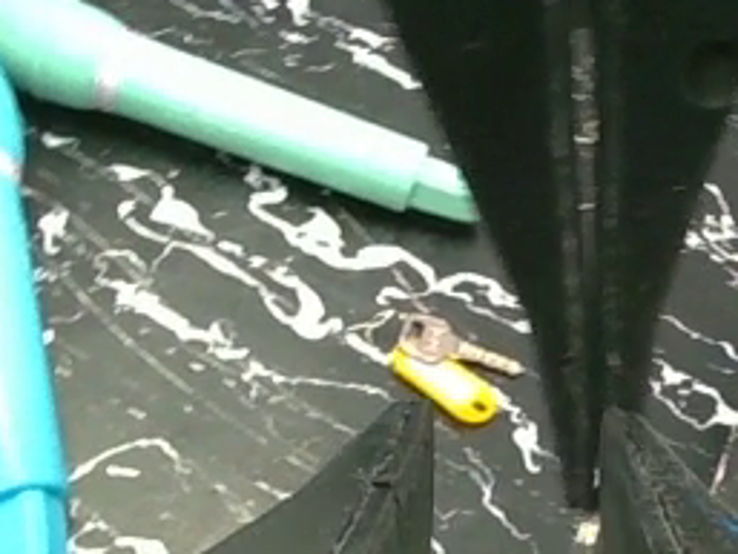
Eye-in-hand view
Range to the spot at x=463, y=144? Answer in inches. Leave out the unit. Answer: 5
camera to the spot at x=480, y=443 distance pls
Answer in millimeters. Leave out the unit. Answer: 446
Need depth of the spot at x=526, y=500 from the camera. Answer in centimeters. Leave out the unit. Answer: 43
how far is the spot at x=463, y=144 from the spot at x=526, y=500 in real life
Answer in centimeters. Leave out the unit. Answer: 32
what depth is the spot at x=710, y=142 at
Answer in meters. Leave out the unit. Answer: 0.13
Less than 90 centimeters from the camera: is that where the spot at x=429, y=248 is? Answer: yes
